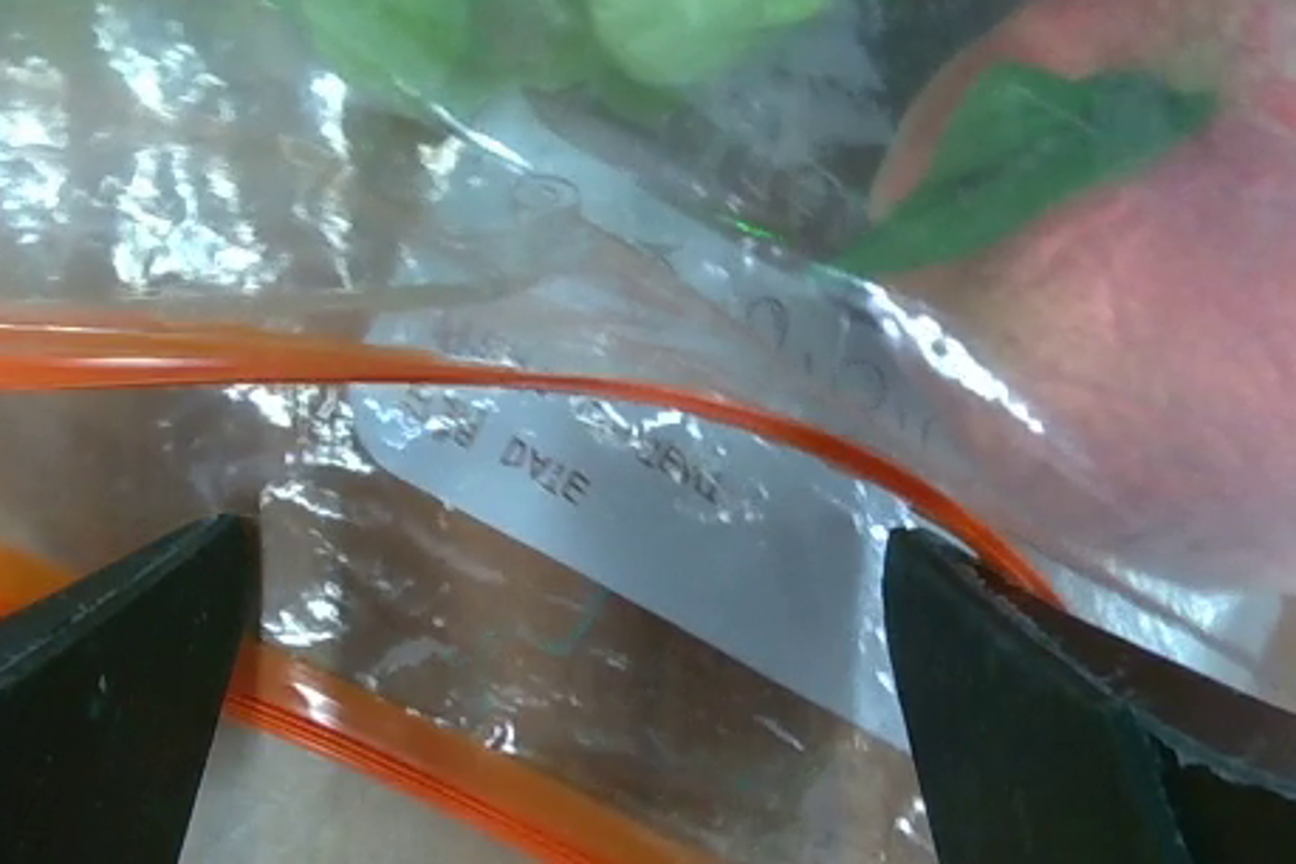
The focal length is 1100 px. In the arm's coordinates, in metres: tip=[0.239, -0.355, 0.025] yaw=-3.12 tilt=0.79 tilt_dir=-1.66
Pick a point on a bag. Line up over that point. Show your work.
Bag: at (597, 156)
Spot straight below the gripper: (554, 544)
Gap right in the picture ~ 0.006 m
Gap up in the picture ~ 0.055 m
Picture right, in the arm's axes = (cos(yaw), sin(yaw)) = (cos(-3.12), sin(-3.12)) = (-1.000, -0.022)
Picture up, in the arm's axes = (-sin(yaw), cos(yaw)) = (0.022, -1.000)
Move = gap right * picture right + gap up * picture up = 0.006 * (-1.000, -0.022) + 0.055 * (0.022, -1.000) = (-0.005, -0.055) m
Goal = tip + move = (0.239, -0.355) + (-0.005, -0.055) = (0.234, -0.410) m
Distance to move = sqrt((-0.005)**2 + (-0.055)**2) = 0.055 m
Lined up before moving (within 0.02 m)? 0.055 >= 0.02, so no
